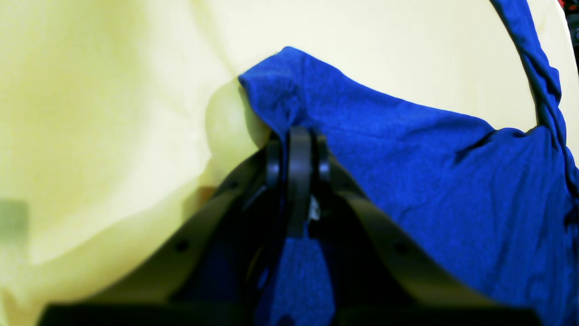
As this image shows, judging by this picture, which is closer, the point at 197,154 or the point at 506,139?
the point at 197,154

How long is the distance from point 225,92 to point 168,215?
60 millimetres

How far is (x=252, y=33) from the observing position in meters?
0.131

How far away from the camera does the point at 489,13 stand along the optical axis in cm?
28.6

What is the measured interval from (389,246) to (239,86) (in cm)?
9.8

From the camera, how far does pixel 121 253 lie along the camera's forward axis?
0.315 feet

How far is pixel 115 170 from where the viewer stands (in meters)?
0.097

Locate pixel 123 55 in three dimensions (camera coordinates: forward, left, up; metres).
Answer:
(0.102, 0.065, 0.042)

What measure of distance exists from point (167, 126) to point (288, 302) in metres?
0.094

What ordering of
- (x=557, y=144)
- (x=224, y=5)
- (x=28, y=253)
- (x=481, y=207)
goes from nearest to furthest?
(x=28, y=253)
(x=224, y=5)
(x=481, y=207)
(x=557, y=144)

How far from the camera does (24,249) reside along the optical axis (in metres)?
0.083

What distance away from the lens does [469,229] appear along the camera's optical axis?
0.638 ft

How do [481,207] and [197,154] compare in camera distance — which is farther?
[481,207]

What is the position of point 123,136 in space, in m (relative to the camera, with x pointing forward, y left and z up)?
(0.100, 0.064, 0.010)

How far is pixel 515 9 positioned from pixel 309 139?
1.313 ft

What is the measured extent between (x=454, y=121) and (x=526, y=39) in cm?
24.3

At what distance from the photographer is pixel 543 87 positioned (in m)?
0.330

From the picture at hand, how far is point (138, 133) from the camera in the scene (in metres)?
0.102

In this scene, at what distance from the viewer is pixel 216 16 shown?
123 millimetres

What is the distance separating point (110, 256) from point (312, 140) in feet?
0.287

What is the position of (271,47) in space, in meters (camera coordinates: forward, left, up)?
(0.136, 0.009, 0.061)

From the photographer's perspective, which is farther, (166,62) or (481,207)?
(481,207)

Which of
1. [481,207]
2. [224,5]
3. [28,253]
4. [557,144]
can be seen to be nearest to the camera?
[28,253]
